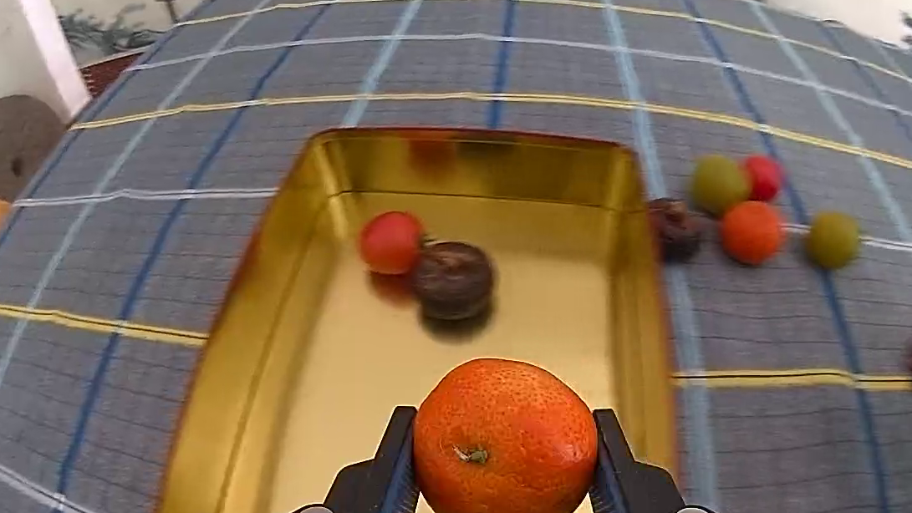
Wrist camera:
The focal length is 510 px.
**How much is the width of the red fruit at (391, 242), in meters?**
0.030

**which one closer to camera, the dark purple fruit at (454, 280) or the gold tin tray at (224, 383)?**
gold tin tray

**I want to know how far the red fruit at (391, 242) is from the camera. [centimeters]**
24.2

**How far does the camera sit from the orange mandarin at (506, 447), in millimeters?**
97

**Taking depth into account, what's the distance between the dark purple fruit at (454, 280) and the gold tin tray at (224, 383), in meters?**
0.111

